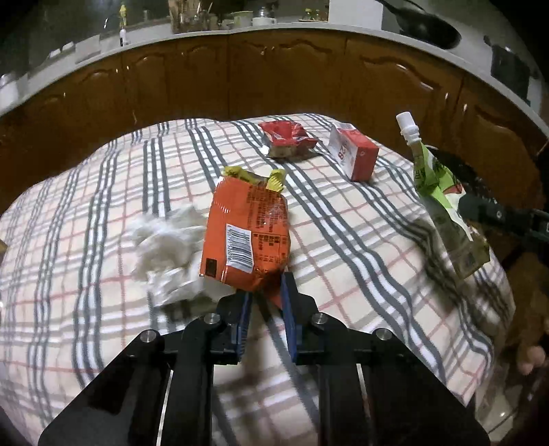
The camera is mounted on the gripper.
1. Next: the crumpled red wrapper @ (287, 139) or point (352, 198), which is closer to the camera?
point (352, 198)
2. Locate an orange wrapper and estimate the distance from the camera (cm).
(245, 237), 11.0 centimetres
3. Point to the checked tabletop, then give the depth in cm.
(360, 247), 17.4 centimetres
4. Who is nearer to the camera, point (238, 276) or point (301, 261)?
point (238, 276)
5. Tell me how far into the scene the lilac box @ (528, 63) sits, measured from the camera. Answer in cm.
Lilac box not visible
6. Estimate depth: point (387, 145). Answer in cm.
66.3
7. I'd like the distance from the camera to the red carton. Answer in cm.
22.5
